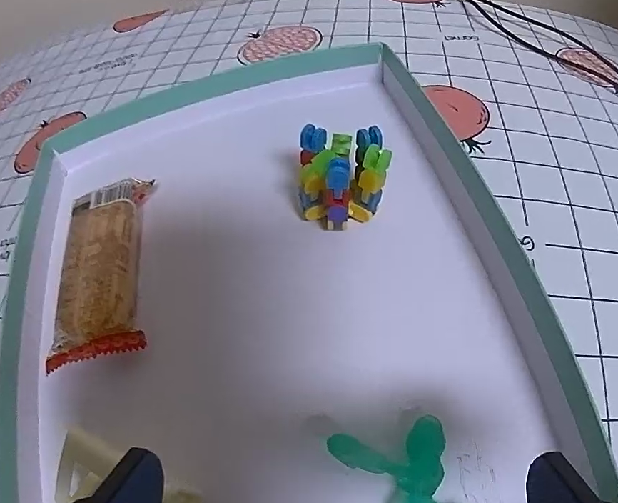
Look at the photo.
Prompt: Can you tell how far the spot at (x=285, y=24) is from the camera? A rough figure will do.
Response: ~14 in

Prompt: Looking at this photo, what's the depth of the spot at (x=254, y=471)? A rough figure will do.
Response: ~6 in

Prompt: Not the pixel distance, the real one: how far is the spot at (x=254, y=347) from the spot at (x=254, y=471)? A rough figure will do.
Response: ~2 in

